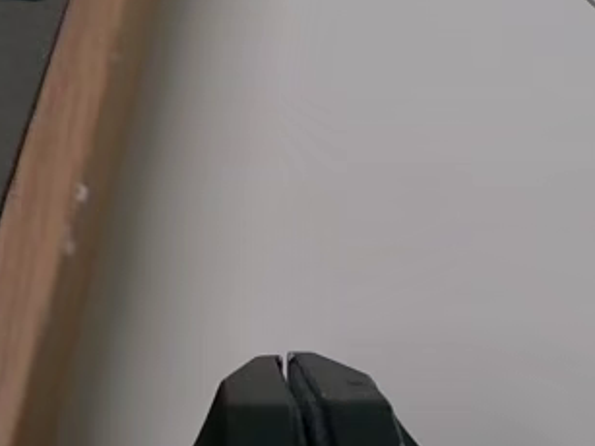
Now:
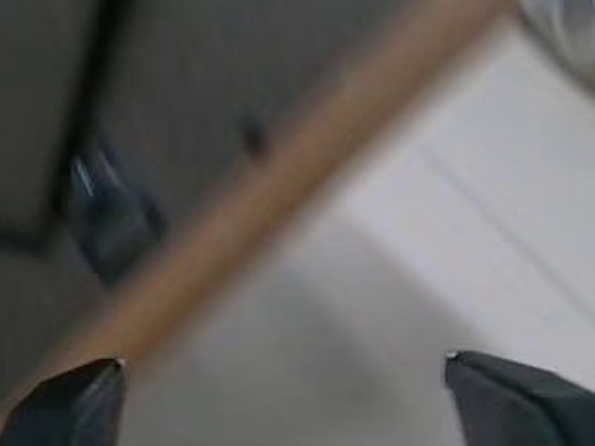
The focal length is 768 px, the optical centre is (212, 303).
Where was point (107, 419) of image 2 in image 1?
on the gripper
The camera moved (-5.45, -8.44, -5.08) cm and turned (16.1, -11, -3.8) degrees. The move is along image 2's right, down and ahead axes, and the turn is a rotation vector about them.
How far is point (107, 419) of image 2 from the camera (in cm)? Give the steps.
Same point in image 1: it moves with the camera, so can't triangulate
Depth ≈ 9.2 cm
